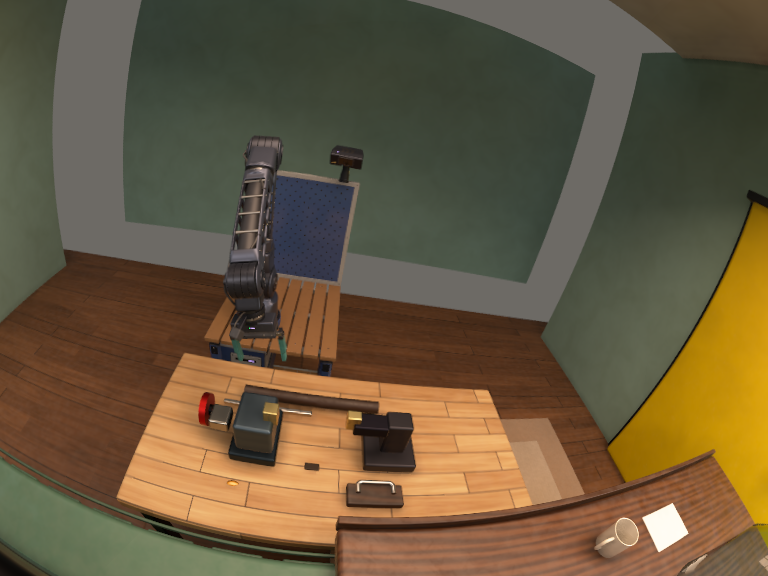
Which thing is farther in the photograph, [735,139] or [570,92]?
[570,92]

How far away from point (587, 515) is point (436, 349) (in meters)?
2.270

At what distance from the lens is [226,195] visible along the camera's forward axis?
384.3cm

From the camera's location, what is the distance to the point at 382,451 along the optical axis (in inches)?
36.81

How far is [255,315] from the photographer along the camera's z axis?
2.450 ft

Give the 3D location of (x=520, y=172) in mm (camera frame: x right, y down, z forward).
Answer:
(1766, -1494, 3980)

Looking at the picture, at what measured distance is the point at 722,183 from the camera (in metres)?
1.419

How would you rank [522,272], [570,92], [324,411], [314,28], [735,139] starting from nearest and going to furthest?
[324,411], [735,139], [314,28], [570,92], [522,272]

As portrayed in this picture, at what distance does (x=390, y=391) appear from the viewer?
4.055 ft

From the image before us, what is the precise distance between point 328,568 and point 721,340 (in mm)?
2373

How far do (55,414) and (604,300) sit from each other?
170.99 inches

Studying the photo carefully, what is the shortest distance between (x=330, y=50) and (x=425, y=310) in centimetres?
308.7

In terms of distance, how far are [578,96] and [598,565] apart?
4.802 m

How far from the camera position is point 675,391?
1639 millimetres

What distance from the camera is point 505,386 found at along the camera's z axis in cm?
268.0

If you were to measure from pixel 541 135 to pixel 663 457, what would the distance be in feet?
12.490

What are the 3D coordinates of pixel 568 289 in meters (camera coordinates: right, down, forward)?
(1.912, 0.016, 3.166)

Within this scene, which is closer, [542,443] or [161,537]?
[161,537]

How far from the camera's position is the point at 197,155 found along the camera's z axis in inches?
139.48

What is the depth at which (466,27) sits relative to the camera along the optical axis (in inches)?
119.80

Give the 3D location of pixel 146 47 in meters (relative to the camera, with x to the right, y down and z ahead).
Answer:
(-2.946, -2.984, 2.720)

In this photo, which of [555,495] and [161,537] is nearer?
[161,537]

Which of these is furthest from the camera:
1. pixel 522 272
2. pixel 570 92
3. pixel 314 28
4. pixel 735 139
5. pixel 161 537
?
pixel 522 272
